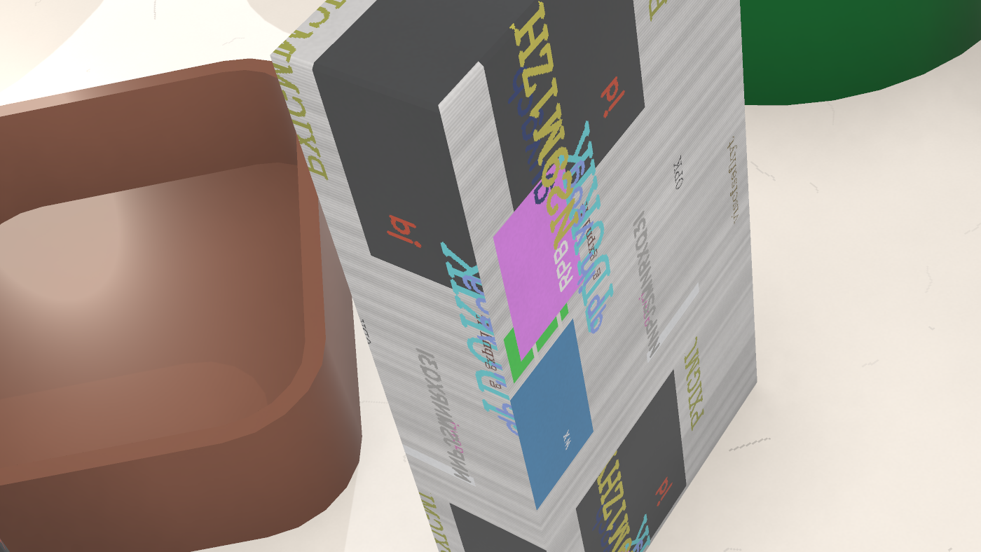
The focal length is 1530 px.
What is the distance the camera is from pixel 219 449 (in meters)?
0.357

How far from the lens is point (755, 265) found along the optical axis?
0.420m

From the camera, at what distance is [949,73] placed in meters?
0.459

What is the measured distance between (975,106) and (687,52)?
190mm

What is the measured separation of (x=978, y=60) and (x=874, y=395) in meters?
0.131

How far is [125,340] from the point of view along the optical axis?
43.4 centimetres

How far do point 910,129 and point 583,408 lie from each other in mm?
188

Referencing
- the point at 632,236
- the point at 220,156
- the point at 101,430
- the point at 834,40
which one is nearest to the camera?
the point at 632,236

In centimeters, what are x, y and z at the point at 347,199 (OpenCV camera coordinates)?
(-2.4, -1.3, 25.9)

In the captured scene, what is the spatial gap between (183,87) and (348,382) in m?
0.113

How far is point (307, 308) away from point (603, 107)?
0.135 m

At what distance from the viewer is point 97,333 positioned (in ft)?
1.437

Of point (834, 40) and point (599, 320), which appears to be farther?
point (834, 40)

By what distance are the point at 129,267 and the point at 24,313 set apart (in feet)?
0.109

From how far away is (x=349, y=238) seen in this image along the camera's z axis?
0.268 meters

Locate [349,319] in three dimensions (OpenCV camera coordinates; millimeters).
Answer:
(-39, 12, 421)

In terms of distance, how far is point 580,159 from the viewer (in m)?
0.267

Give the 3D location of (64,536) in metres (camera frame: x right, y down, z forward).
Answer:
(-0.104, 0.064, 0.375)

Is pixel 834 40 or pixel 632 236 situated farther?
pixel 834 40

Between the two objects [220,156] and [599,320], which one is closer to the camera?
[599,320]

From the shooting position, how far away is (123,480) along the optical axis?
0.362 metres

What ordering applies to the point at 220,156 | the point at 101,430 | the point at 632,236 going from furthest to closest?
the point at 220,156 > the point at 101,430 > the point at 632,236

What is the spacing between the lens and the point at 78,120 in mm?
455
